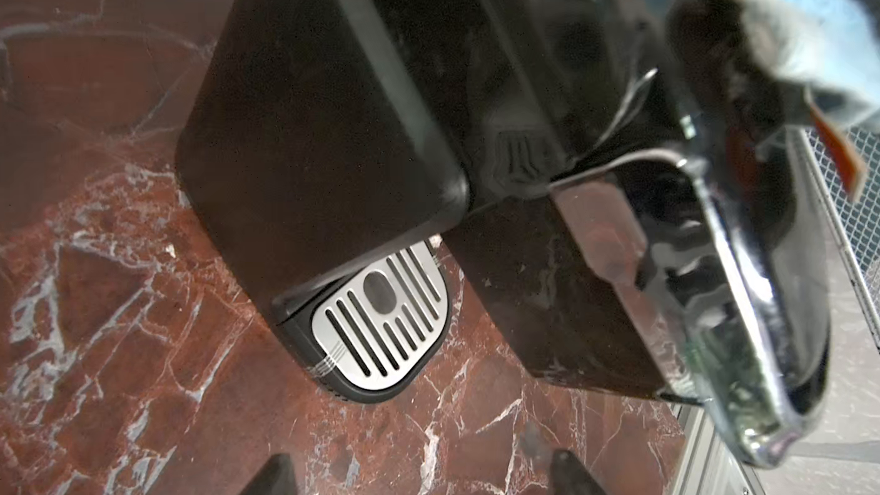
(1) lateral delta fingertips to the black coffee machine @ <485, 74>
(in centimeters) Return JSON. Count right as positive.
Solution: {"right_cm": 1.3}
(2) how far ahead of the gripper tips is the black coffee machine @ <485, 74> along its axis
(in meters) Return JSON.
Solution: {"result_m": 0.033}
